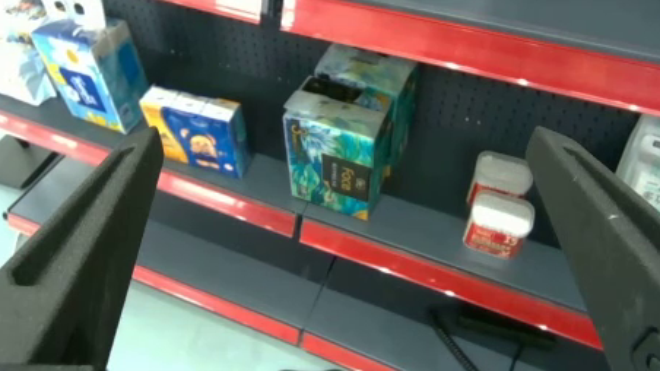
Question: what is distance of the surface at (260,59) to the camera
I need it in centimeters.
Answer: 87.7 cm

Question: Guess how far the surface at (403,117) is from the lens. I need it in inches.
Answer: 29.1 in

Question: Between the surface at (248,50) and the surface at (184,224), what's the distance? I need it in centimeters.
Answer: 44.7 cm

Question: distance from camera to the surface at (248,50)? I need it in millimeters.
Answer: 872 mm

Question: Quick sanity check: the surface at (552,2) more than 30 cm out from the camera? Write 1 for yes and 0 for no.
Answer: 1

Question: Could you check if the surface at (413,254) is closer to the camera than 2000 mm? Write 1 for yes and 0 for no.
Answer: 1

